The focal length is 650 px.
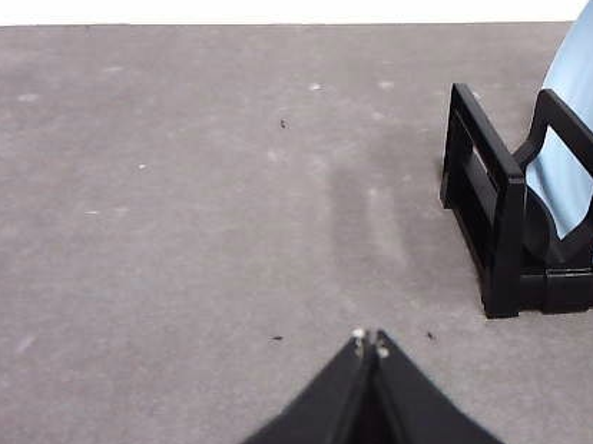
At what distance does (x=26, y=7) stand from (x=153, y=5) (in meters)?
0.13

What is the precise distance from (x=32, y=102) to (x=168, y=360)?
34.0cm

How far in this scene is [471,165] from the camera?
1.150 feet

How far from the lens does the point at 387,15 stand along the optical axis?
758 millimetres

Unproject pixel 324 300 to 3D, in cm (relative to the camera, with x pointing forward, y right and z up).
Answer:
(32.6, 1.4, -3.9)

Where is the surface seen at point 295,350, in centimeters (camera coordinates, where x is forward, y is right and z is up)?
(29.7, 0.0, -5.8)

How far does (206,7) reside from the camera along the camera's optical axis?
750 millimetres

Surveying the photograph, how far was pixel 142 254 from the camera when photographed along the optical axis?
364 millimetres

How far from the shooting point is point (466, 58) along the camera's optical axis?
640 mm

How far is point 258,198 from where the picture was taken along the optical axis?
1.351 ft

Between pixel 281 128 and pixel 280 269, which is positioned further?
pixel 281 128

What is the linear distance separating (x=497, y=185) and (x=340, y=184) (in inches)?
5.99

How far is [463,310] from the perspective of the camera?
1.036 feet

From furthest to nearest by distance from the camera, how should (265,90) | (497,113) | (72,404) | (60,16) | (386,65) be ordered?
(60,16), (386,65), (265,90), (497,113), (72,404)

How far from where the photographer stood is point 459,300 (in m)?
0.32

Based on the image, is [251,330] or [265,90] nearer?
[251,330]

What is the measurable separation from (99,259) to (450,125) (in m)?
0.21

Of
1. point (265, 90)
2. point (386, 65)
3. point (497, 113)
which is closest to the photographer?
point (497, 113)

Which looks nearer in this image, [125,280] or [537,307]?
[537,307]

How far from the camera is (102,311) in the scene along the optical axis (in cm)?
32.5

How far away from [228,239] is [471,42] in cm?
43.2

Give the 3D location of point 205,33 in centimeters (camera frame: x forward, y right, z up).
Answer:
(71.3, -9.6, 20.2)

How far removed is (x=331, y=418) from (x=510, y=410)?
195 mm
